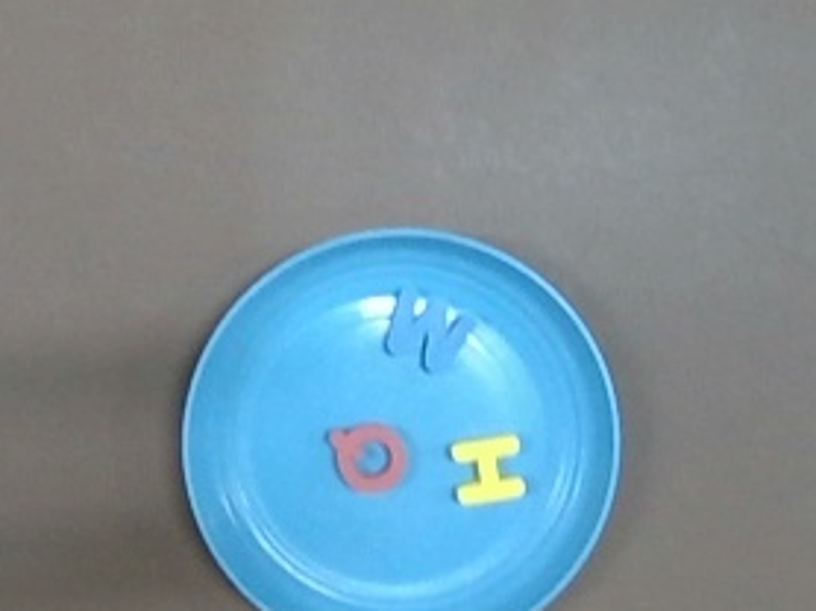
Determine the physical width of the blue plate.
[A] 0.20 m
[B] 0.13 m
-> [A] 0.20 m
How far does the camera sit from the blue plate?
[A] 0.23 m
[B] 0.53 m
[C] 0.35 m
[D] 0.15 m
-> [B] 0.53 m
